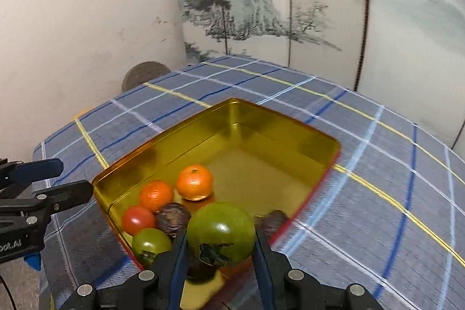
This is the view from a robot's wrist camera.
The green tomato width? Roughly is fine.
4 cm
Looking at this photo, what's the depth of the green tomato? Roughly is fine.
10 cm
